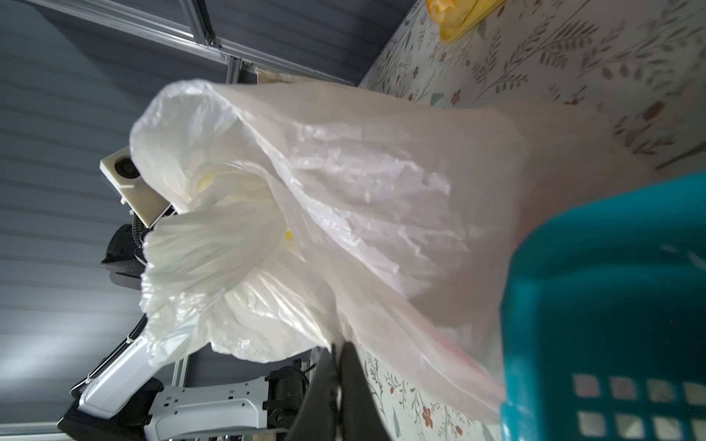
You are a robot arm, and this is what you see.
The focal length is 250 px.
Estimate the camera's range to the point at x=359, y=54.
~27.0 inches.
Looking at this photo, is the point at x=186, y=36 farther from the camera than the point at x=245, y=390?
Yes.
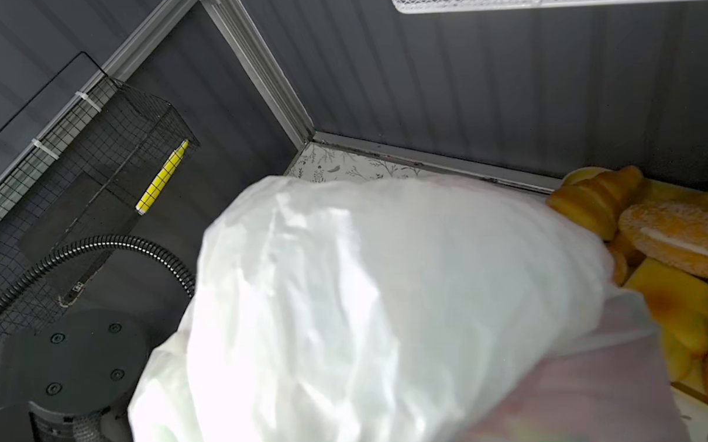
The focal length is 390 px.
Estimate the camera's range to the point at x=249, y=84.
~29.6 inches.
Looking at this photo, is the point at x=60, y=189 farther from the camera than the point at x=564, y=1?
Yes.
